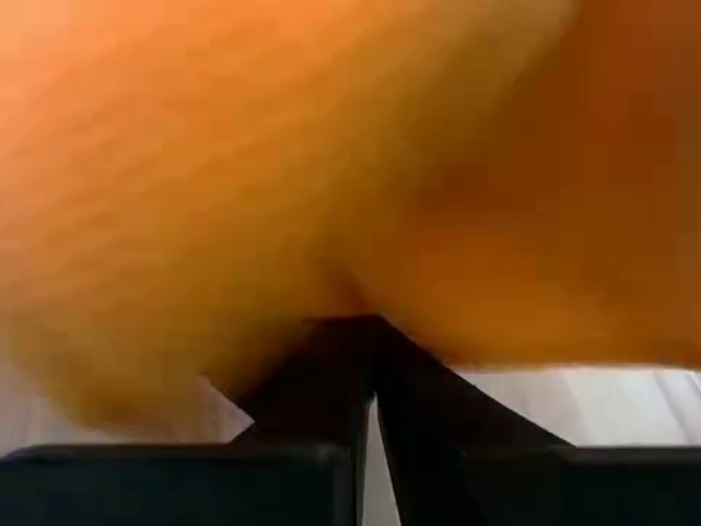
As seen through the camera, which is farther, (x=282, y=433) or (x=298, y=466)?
(x=282, y=433)

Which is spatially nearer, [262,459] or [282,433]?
[262,459]

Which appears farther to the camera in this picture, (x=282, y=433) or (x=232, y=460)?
(x=282, y=433)

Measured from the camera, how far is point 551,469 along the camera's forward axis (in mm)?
38

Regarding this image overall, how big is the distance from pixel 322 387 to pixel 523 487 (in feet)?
0.121

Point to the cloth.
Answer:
(297, 146)

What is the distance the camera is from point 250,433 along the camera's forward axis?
0.195 ft

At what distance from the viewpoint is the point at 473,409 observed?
0.067 m

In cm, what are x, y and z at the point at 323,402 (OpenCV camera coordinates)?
(-0.4, 2.0, 6.8)

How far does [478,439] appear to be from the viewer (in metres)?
0.059

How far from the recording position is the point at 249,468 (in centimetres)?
3.3

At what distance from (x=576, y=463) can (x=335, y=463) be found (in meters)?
0.018

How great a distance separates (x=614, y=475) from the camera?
3.5 centimetres

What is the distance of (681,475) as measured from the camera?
35 millimetres

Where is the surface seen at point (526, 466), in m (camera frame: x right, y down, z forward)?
(0.015, 0.018, 0.041)

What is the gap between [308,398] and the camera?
0.227ft

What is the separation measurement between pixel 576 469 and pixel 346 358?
5.2cm

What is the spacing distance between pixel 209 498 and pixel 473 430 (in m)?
0.038
